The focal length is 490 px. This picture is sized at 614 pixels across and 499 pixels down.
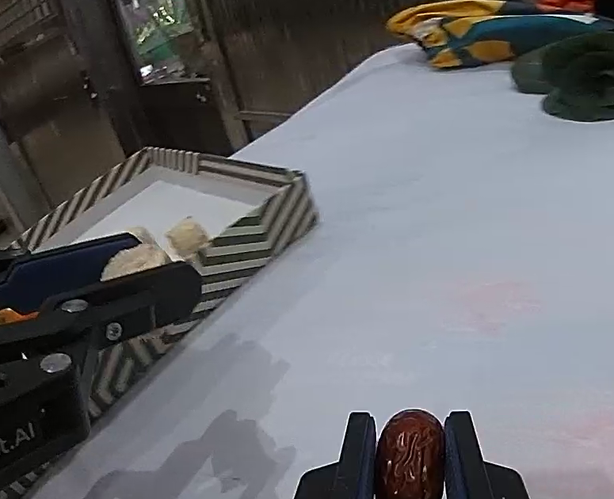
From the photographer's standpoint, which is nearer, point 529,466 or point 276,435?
point 529,466

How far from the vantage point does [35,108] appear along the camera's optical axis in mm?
1959

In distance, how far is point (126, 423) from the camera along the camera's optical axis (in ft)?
0.734

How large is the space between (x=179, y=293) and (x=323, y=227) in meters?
0.171

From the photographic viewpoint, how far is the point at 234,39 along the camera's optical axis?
44.45 inches

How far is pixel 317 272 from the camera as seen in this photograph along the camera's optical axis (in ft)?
0.906

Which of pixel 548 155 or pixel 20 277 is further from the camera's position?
pixel 548 155

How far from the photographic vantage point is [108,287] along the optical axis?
0.431ft

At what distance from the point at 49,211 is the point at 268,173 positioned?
8.179 ft

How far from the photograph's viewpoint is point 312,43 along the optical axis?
38.07 inches

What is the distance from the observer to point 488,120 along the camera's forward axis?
1.247ft

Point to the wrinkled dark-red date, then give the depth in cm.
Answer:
(410, 466), 10.0 cm

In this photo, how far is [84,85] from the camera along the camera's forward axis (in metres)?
1.769

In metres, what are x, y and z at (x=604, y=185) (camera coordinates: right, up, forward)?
(0.188, 0.046, 0.270)

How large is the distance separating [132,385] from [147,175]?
26.1 cm

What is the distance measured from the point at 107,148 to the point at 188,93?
22.01 inches

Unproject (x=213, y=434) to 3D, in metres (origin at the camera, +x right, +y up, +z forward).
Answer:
(-0.044, -0.080, 0.204)

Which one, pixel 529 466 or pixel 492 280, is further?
pixel 492 280
